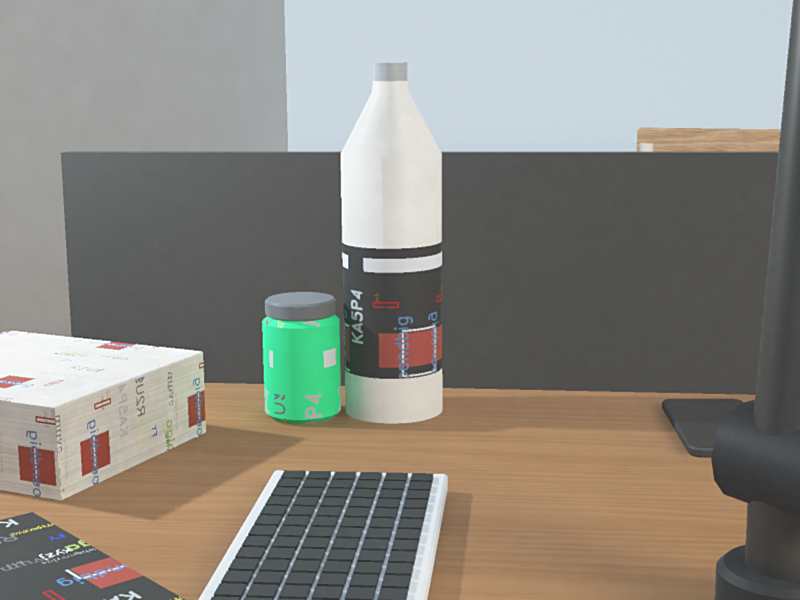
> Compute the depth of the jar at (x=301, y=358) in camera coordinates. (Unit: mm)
1137 mm
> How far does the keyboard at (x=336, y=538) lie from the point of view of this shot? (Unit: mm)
842 mm
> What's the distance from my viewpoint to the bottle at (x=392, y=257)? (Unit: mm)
1128 mm
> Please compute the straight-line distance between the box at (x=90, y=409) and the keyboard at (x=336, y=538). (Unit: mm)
251 mm
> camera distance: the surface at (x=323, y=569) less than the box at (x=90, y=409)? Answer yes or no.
Yes
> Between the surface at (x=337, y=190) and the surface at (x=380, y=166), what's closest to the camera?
The surface at (x=380, y=166)
